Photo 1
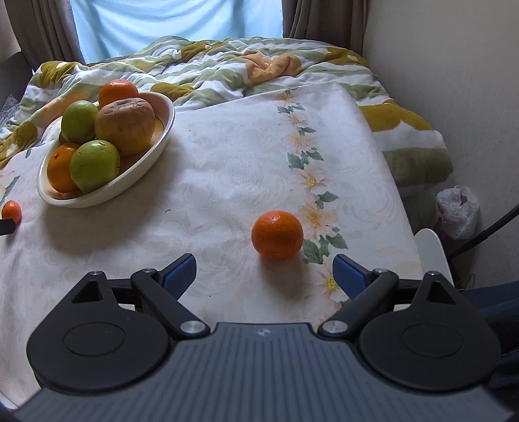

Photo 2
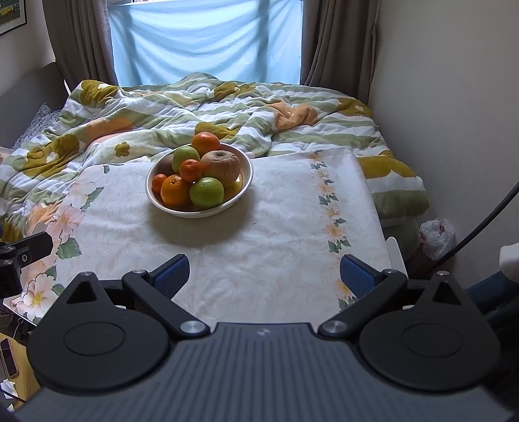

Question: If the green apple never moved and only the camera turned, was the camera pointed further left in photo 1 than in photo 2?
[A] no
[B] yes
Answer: [A]

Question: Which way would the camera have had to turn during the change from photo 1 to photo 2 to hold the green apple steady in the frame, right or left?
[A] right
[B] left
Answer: [A]

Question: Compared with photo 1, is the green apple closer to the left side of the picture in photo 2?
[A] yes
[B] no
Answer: [B]

